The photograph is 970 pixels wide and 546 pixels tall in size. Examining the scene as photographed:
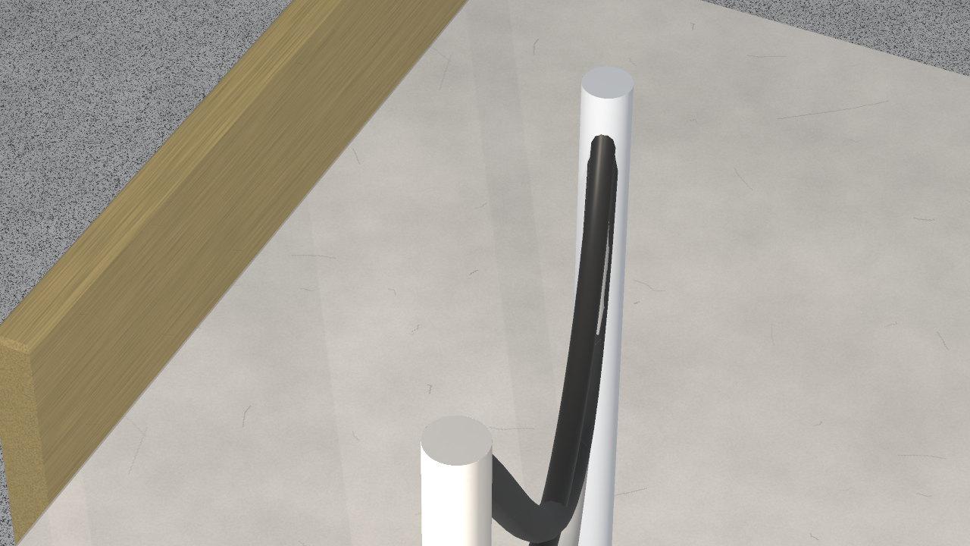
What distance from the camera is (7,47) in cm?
272.5

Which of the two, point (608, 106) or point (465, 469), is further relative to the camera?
point (608, 106)

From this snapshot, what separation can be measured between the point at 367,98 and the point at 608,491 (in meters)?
1.546

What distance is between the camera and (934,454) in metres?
1.120

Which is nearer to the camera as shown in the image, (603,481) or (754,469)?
(603,481)

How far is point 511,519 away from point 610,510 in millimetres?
308

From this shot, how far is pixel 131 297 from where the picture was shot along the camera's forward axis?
2.146 meters

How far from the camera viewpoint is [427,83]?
1.287 metres

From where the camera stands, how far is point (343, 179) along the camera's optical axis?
1.239 metres

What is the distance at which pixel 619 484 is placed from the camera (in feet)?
3.633

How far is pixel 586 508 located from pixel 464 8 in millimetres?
454

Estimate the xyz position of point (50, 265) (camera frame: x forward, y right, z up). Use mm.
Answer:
(2501, -361, 7)

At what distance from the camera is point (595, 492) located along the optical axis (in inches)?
35.86

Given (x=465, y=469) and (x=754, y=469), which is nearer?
(x=465, y=469)

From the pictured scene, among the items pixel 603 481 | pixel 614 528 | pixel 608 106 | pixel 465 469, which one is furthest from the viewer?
pixel 614 528

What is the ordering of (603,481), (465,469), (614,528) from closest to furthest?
(465,469)
(603,481)
(614,528)

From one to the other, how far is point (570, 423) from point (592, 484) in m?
0.121

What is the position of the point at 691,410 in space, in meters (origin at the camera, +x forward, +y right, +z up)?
(1.137, 0.078, -0.052)

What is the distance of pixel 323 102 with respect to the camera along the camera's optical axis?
2359 mm

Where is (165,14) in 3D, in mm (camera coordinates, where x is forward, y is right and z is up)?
(2763, -293, 237)

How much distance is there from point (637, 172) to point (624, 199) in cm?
40.6

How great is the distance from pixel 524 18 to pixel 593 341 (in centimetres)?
52.6

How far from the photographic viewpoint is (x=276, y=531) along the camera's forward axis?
108.8cm
